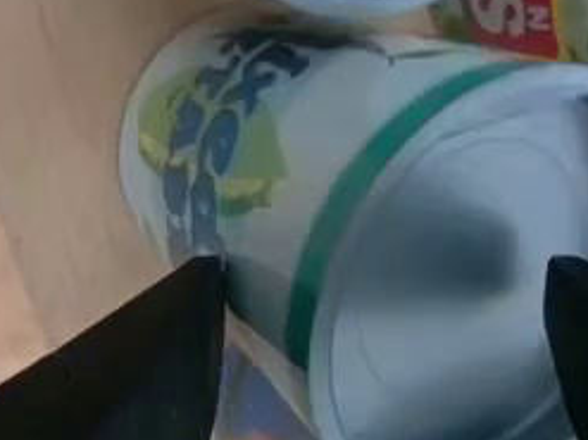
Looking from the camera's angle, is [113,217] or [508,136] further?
[113,217]

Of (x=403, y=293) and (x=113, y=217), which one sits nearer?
(x=403, y=293)

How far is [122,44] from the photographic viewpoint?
0.151m

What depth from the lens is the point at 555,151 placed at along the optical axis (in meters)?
0.107

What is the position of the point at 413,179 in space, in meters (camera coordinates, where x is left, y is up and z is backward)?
(-0.015, 0.005, -0.098)

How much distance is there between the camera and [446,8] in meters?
0.168

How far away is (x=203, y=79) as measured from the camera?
130mm

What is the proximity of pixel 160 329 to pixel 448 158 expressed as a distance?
42 millimetres

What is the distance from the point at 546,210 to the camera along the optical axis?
0.363ft

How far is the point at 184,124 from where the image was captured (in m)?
0.129

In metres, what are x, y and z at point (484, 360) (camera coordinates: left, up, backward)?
(-0.028, -0.020, -0.115)

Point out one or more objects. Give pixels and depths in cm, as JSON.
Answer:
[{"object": "cans", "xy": [377, 279], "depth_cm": 10.1}]

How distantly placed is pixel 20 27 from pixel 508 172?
0.303 feet

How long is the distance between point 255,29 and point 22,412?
0.087 metres

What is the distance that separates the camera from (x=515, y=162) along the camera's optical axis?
105 mm

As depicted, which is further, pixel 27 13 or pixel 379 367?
pixel 27 13

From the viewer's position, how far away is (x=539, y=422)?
0.120m
